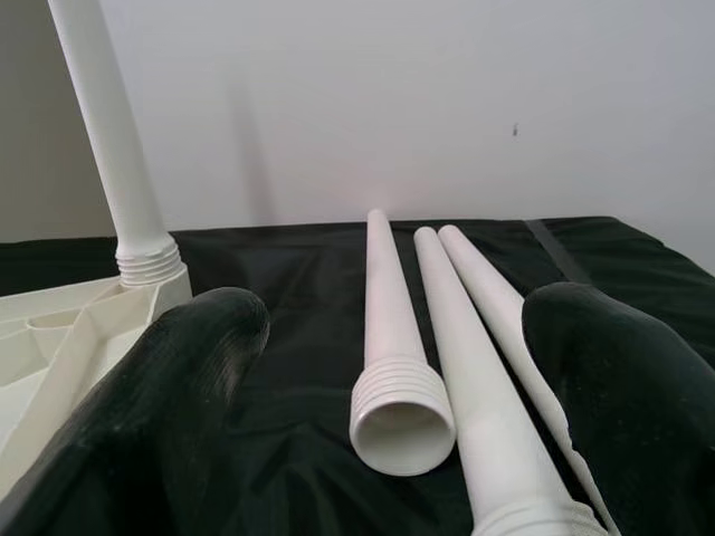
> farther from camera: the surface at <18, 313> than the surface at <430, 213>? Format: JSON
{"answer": false}
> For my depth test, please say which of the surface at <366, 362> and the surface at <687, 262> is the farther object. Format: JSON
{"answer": "surface at <687, 262>"}
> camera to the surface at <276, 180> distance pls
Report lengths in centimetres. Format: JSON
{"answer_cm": 57.8}
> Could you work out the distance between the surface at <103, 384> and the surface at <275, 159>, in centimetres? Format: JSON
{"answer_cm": 53.4}
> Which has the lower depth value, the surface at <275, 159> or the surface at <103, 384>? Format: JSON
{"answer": "surface at <103, 384>"}
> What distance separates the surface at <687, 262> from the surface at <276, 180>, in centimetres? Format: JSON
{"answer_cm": 47.9}
